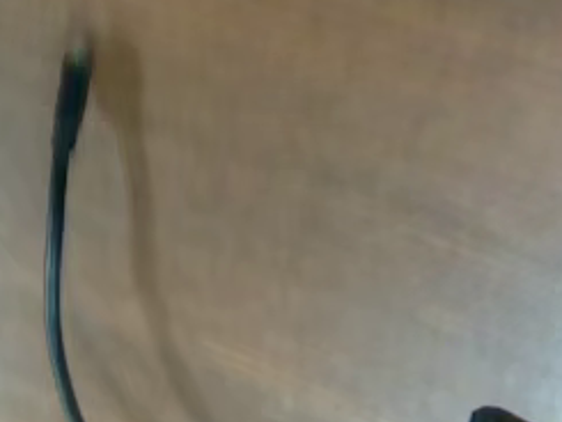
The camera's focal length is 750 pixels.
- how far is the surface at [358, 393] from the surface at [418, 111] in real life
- roughly 79 mm
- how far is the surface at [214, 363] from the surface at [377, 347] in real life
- roughly 45 mm
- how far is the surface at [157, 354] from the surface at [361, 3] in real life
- roughly 114 mm
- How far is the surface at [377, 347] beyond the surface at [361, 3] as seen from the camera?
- roughly 29 mm
